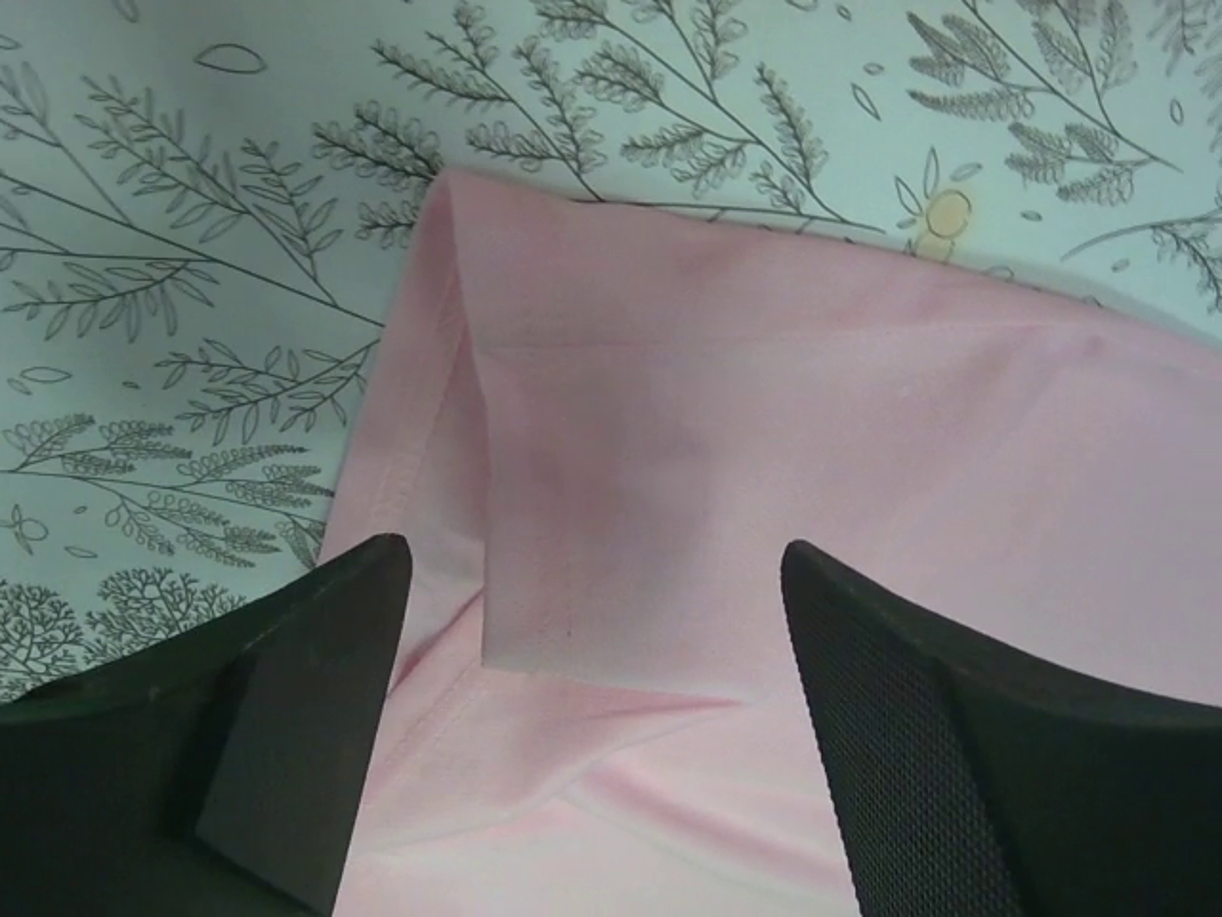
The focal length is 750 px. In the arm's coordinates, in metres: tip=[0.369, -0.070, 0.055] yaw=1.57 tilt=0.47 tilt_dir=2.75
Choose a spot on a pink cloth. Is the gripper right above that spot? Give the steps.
Pink cloth: pixel (625, 400)
Spot straight below the gripper: (567, 489)
Offset right in the image ~ 0.016 m
Offset up in the image ~ 0.018 m
Image right, in the arm's axes = (cos(yaw), sin(yaw)) = (cos(1.57), sin(1.57)) = (0.001, 1.000)
Image up, in the arm's axes = (-sin(yaw), cos(yaw)) = (-1.000, 0.001)
Move = offset right * image right + offset up * image up = 0.016 * (0.001, 1.000) + 0.018 * (-1.000, 0.001) = (-0.018, 0.016) m
Goal = tip + move = (0.369, -0.070) + (-0.018, 0.016) = (0.351, -0.054) m
Length of the move = sqrt((-0.018)**2 + 0.016**2) = 0.024 m
Lined up (within 0.02 m)? 0.024 >= 0.02, so no
